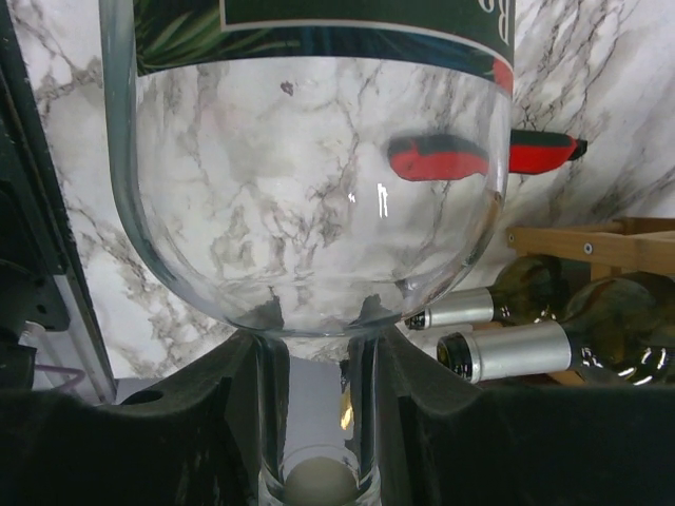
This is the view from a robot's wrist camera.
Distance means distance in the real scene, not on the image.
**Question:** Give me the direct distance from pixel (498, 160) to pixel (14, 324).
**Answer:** 369 mm.

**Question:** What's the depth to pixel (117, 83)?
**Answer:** 77 mm.

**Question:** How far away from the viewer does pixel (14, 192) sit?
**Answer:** 290 mm.

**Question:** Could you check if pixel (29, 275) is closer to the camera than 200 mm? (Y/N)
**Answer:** N.

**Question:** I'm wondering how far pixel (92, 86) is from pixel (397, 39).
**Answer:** 243 mm.

